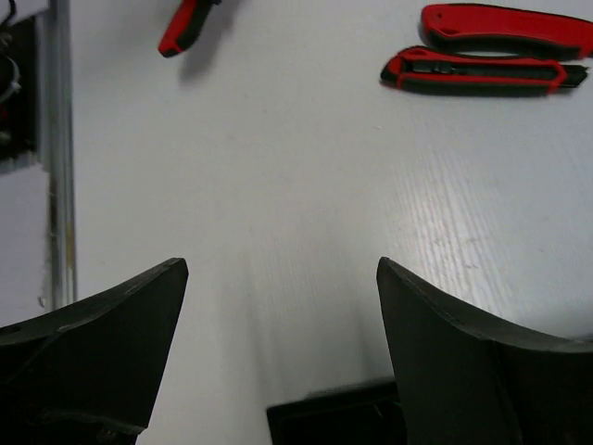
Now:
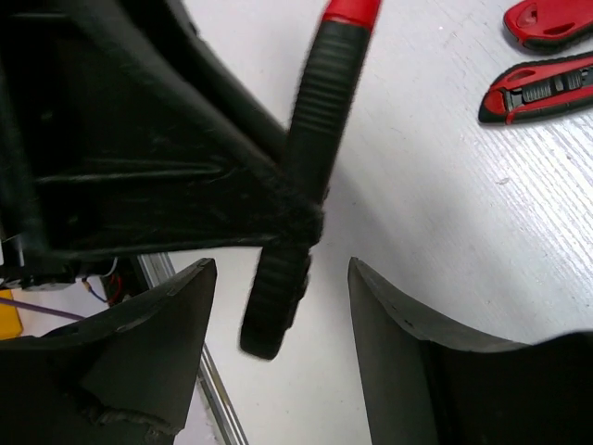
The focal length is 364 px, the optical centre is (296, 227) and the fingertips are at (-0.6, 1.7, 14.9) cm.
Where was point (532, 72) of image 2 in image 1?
[424, 53]
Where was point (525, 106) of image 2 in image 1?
[412, 74]
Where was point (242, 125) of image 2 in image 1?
out of view
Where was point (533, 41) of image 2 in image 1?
[433, 33]
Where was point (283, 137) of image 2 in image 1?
out of view
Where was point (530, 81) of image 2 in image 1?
[421, 58]
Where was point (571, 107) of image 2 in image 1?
[439, 86]
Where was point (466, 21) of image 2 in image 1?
[399, 9]
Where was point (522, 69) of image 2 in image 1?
[419, 49]
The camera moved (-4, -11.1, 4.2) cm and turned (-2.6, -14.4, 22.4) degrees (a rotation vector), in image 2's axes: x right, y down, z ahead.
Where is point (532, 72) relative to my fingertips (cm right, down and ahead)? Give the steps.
Match in image 1: (424, 53)
Lens distortion: small
Without the rotation = (424, 53) rotated by (2.6, 14.4, -22.4) degrees = (447, -47)
Shift in y = -47 − 72 = -119 px
Pixels from centre = -47 − 227 = -274 px
Depth = (focal length × move down − pixels from centre × move ahead) ÷ shift = (364 × (-11.1) − (-274) × 4.2) ÷ (-119) = (-4040.4 − (-1150.8)) ÷ (-119) = -2889.6 ÷ (-119) = 24.3 cm
Right of the camera ≈ 16.0 cm
Down from the camera ≈ -10.5 cm
From the fingertips = (right, down, depth) − fingertips = (16.0, -10.5, 24.3) − (-0.6, 1.7, 14.9) = (16.6, -12.2, 9.4) cm
Between the fingers? no
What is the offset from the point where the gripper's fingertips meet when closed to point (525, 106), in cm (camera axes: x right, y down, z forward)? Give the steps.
Match in image 1: (412, 74)
Lens distortion: small
Without the rotation = (412, 74) rotated by (2.6, 14.4, -22.4) degrees = (442, -18)
Shift in y = -18 − 106 = -124 px
Pixels from centre = -18 − 227 = -245 px
Depth = (focal length × move down − pixels from centre × move ahead) ÷ shift = (364 × (-11.1) − (-245) × 4.2) ÷ (-124) = (-4040.4 − (-1029)) ÷ (-124) = -3011.4 ÷ (-124) = 24.3 cm
Right of the camera ≈ 15.5 cm
Down from the camera ≈ -8.2 cm
From the fingertips = (right, down, depth) − fingertips = (15.5, -8.2, 24.3) − (-0.6, 1.7, 14.9) = (16.1, -9.9, 9.4) cm
Between the fingers? no
